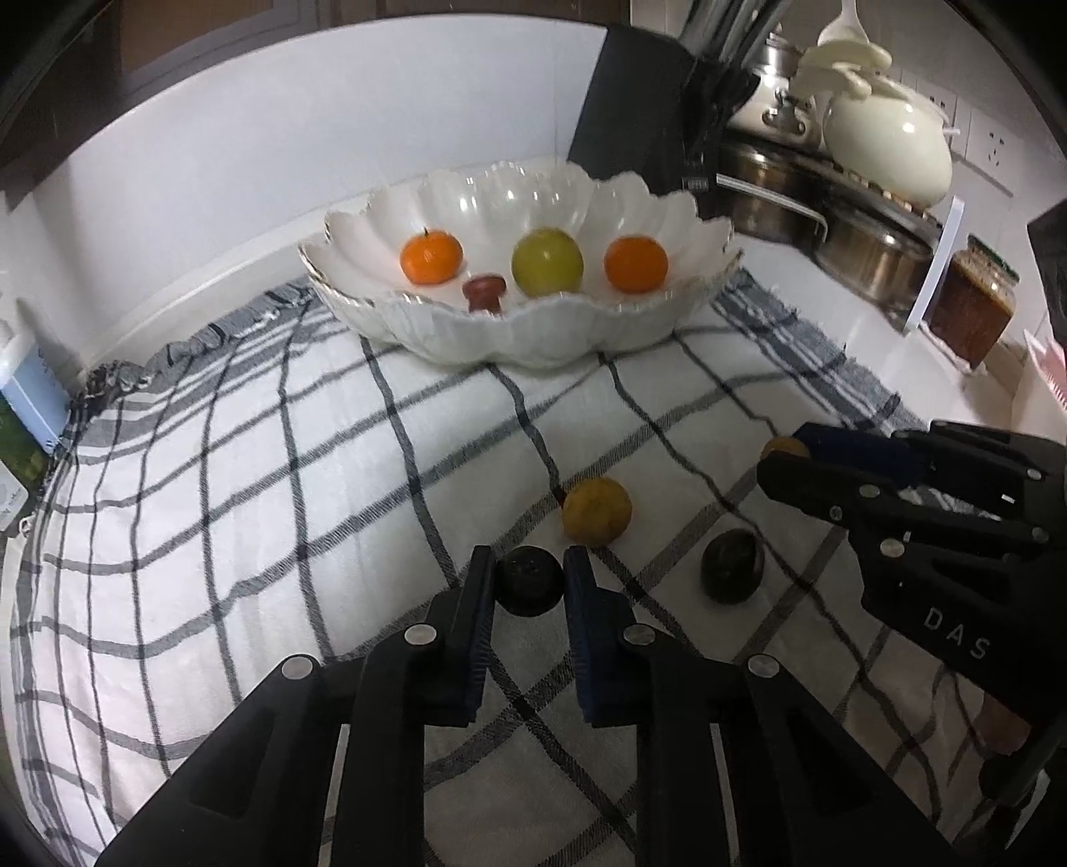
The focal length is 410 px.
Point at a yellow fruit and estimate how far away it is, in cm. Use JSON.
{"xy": [598, 507], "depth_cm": 14.6}
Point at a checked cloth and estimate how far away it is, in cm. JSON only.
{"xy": [287, 483], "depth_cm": 17.7}
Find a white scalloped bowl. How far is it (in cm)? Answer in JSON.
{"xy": [491, 206], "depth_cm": 31.8}
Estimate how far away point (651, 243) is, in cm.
24.4
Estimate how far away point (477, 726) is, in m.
0.114
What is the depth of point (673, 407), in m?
0.203
